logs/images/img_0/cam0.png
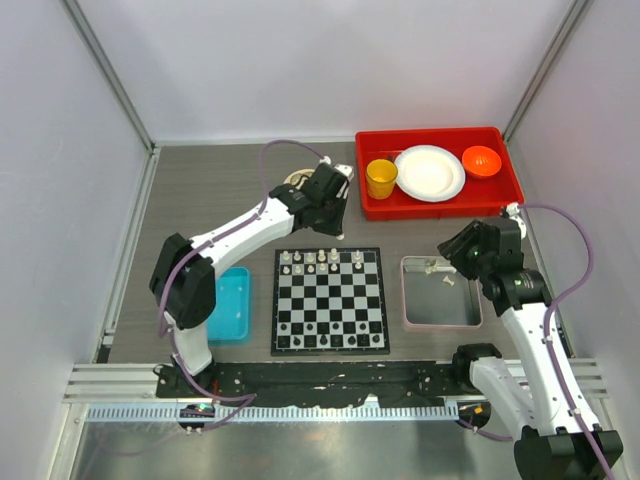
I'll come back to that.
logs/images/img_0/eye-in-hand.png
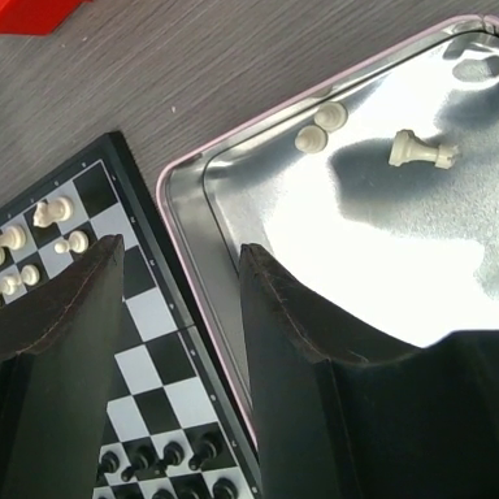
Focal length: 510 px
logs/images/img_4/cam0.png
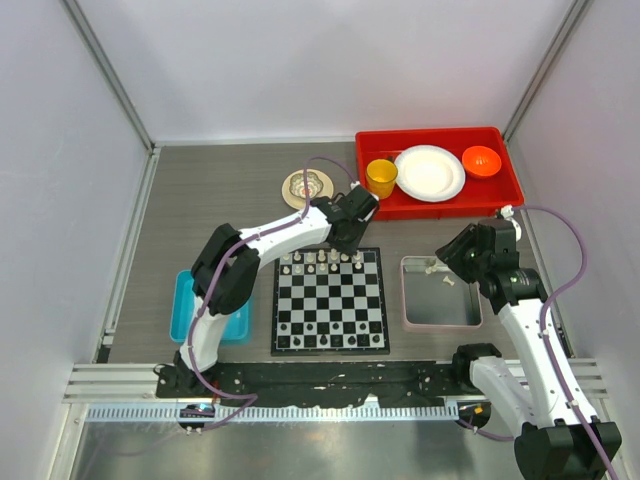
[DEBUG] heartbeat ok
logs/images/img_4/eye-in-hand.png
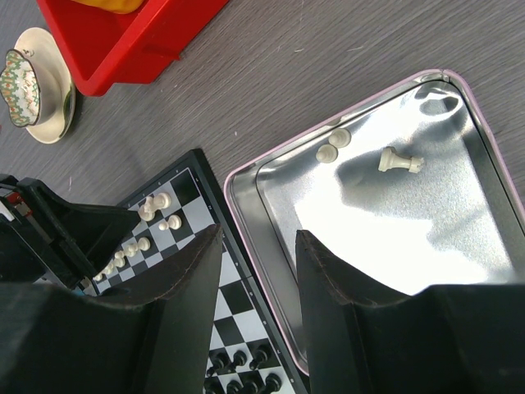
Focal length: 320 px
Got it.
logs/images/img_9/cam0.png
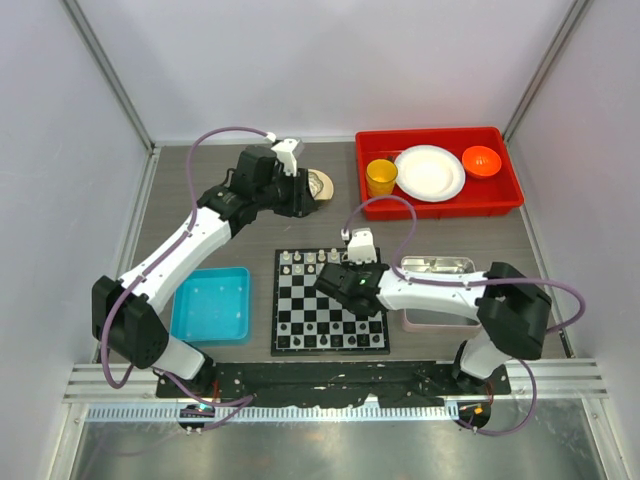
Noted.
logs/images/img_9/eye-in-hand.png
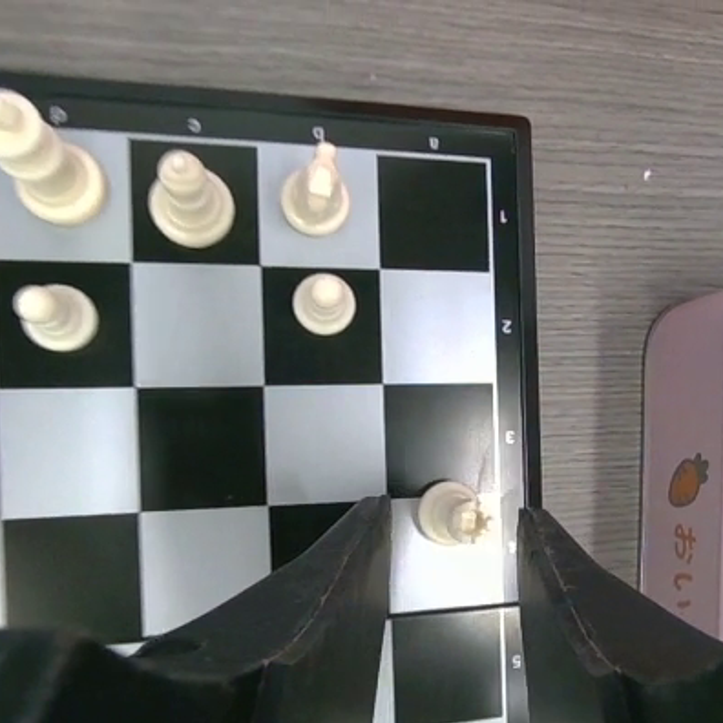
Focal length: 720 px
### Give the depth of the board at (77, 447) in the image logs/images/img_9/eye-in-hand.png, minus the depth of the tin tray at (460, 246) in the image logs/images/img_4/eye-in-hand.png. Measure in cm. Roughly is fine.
-6

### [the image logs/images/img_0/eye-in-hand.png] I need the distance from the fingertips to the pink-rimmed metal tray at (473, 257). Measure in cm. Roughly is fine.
18

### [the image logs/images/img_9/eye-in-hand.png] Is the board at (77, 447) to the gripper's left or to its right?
left

